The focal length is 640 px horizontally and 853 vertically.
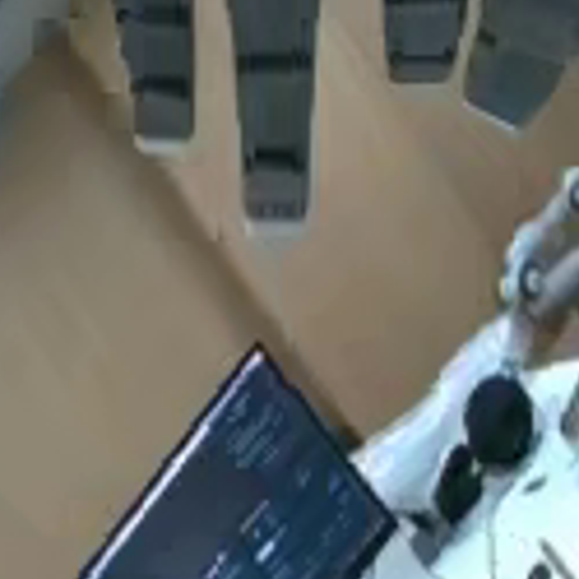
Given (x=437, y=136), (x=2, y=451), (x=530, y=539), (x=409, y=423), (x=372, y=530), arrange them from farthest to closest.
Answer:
(x=437, y=136) → (x=2, y=451) → (x=409, y=423) → (x=372, y=530) → (x=530, y=539)

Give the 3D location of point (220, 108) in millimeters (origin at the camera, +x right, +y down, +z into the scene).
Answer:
(-304, -589, 2751)

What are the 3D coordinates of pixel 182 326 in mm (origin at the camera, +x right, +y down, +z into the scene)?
(-478, 125, 2805)

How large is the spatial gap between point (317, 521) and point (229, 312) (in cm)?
184.3

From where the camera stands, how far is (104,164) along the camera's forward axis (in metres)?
2.82

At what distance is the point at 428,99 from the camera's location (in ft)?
10.48

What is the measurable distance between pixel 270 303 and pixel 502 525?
5.620 feet

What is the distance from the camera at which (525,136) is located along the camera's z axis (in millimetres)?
3239

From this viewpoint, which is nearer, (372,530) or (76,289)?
(372,530)

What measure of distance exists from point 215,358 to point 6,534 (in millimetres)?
1058

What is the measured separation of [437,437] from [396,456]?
3.45 inches

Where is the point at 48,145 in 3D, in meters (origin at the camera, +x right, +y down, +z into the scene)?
(-1.090, -0.491, 2.790)

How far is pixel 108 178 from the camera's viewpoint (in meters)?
2.82

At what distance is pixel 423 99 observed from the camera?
3191mm

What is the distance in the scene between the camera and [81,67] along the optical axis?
112.89 inches

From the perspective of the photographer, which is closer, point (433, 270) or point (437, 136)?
point (433, 270)

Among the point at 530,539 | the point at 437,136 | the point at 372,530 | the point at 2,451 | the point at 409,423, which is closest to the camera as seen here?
the point at 530,539

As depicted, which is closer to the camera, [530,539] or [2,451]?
[530,539]

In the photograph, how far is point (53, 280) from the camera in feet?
8.93

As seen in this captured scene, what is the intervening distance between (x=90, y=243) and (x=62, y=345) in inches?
14.28

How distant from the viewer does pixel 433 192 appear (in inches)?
110.58

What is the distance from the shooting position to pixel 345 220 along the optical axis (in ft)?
8.95

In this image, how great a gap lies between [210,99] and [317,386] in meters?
1.04
